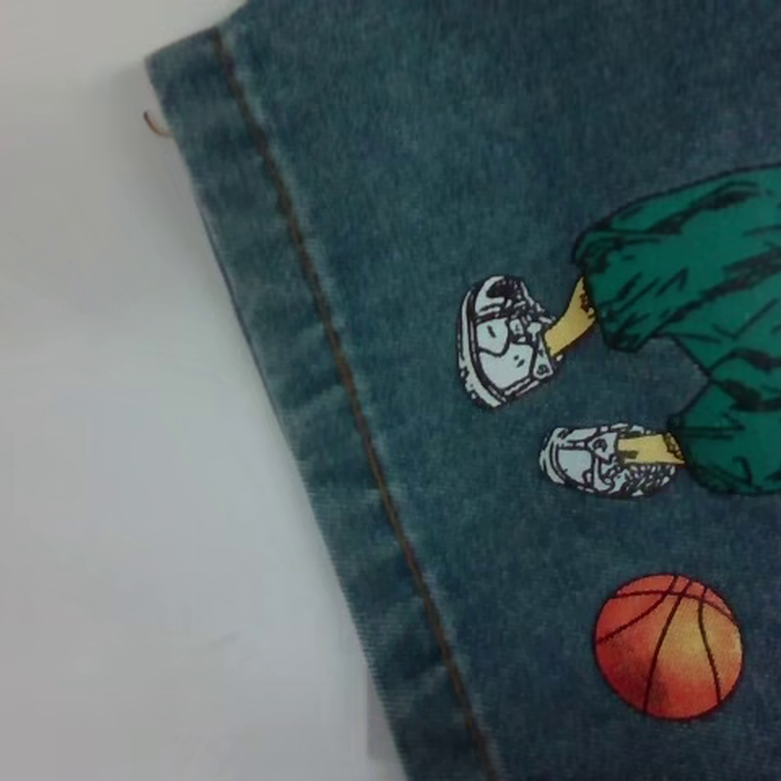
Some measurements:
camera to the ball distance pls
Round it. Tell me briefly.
That's 0.19 m.
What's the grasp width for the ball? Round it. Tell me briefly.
It measures about 0.03 m.
